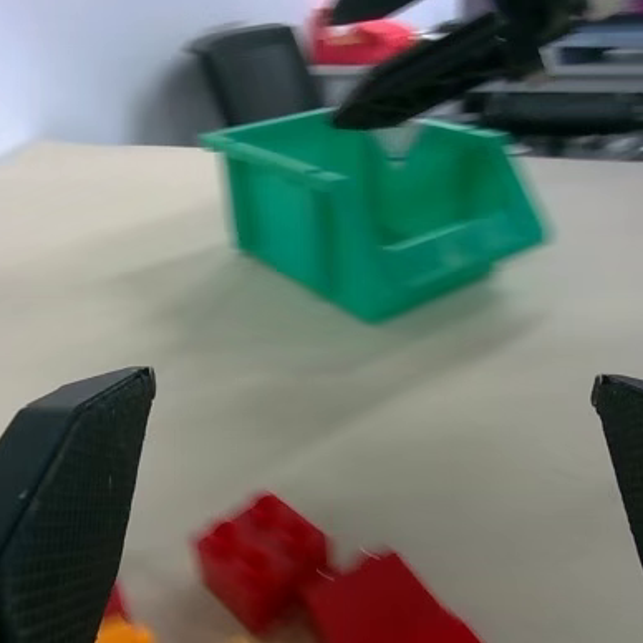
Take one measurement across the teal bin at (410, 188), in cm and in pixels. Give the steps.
Real span ≈ 18.5 cm
Edge pixels: (238, 245), (508, 157)
Apparent span = √((508 - 238)² + (245 - 157)²) = 284 px
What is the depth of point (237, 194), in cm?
43.1
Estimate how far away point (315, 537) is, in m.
0.21
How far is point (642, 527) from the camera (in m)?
0.09
